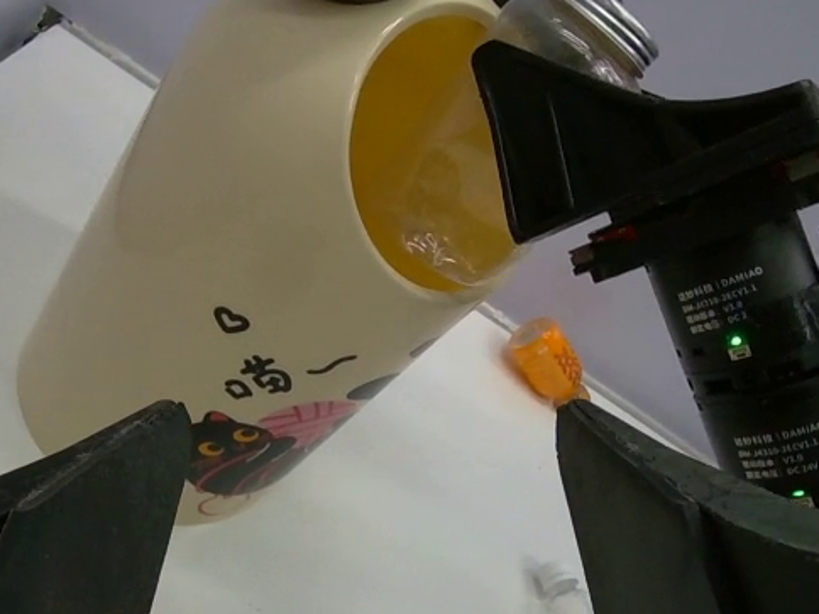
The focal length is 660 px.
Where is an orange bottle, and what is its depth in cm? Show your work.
Position in the image: (547, 361)
Opposite edges: (521, 381), (575, 349)
Apparent span = √((575 − 521)² + (381 − 349)²) = 63 px
Real span ≈ 7.4 cm
Distance from the camera = focal length × real span / apparent span = 660 × 7.4 / 63 = 77.5 cm
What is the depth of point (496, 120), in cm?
24.6
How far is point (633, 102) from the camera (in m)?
0.216
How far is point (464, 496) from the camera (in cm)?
61.7
